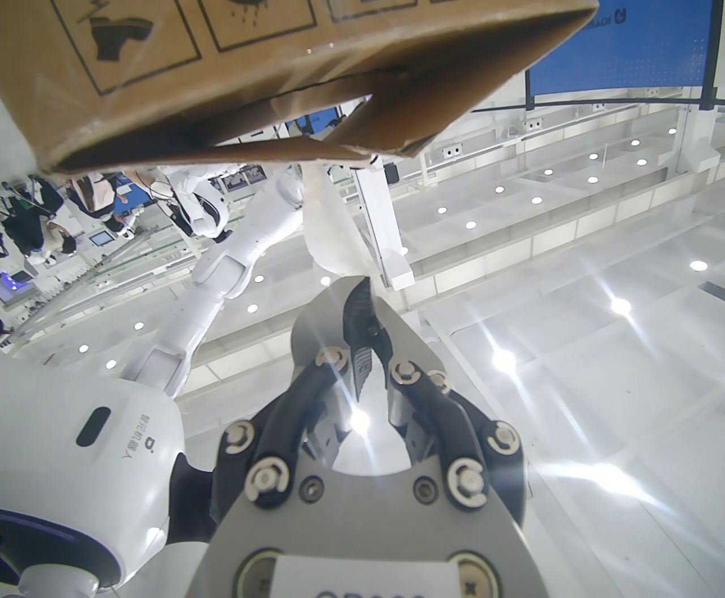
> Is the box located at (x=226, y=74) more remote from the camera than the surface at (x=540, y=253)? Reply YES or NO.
NO
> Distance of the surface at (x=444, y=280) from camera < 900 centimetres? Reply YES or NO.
YES
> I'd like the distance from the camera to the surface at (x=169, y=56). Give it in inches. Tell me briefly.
From the viewpoint of this photo, the surface at (x=169, y=56) is 3.0 inches away.
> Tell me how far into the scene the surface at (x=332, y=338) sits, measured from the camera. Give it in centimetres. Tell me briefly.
Seen from the camera, the surface at (x=332, y=338) lies at a depth of 10.2 centimetres.
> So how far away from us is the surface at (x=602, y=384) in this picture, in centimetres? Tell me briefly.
From where the picture was taken, the surface at (x=602, y=384) is about 359.1 centimetres away.
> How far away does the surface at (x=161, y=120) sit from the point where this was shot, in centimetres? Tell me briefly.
The depth of the surface at (x=161, y=120) is 8.9 centimetres.
